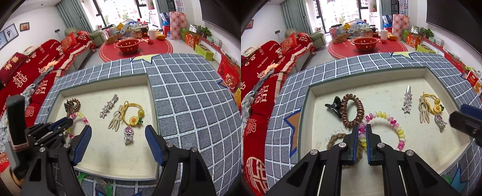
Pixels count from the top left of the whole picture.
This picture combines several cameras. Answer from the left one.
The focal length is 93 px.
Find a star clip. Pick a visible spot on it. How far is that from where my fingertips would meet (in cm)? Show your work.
Where the fingertips would meet: at (118, 128), depth ≈ 12.9 cm
Star clip: at (108, 108), depth ≈ 20.7 cm
Ahead = object depth - fingertip depth = 20.7 - 12.9 = 7.8 cm
Right of the fingertips ≈ -2.2 cm
Down from the fingertips ≈ -2.5 cm
Straight-line distance = √(ahead² + right² + down²) = √(7.8² + (-2.2)² + (-2.5)²) = 8.5 cm
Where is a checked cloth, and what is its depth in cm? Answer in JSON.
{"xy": [196, 105], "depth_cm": 15.3}
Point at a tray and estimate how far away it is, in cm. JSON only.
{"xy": [105, 84], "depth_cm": 24.0}
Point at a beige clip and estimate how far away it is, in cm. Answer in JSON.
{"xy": [114, 122], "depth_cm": 18.6}
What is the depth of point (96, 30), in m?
1.981
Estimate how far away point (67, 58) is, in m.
1.136
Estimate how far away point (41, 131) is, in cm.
14.1
